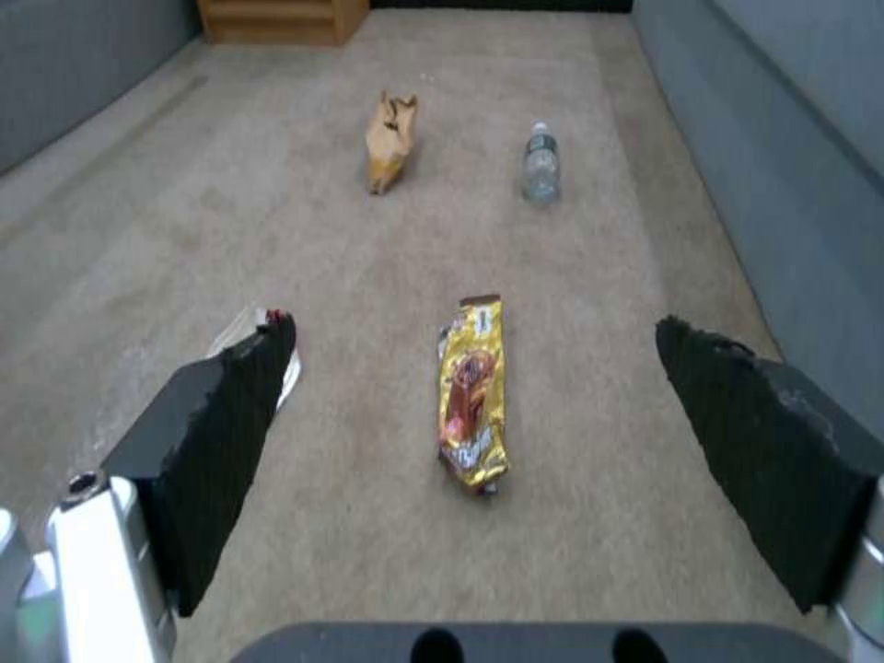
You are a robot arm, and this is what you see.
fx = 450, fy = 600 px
Looking at this picture, how long is the yellow-brown snack wrapper at (472,390)?
(a) 13.1 in
(b) 22.4 in
(c) 7.7 in
(d) 4.5 in
c
From this photo, how wide is the yellow-brown snack wrapper at (472,390)?
(a) 1.8 in
(b) 4.0 in
(c) 2.7 in
c
Could you tell me how far apart the tan paper bag at (389,139) and the yellow-brown snack wrapper at (472,390) really are?
(a) 16.5 in
(b) 57.8 in
(c) 30.9 in
a
For this photo, is the yellow-brown snack wrapper at (472,390) or the tan paper bag at (389,139) closer to the camera?
(a) the yellow-brown snack wrapper
(b) the tan paper bag
a
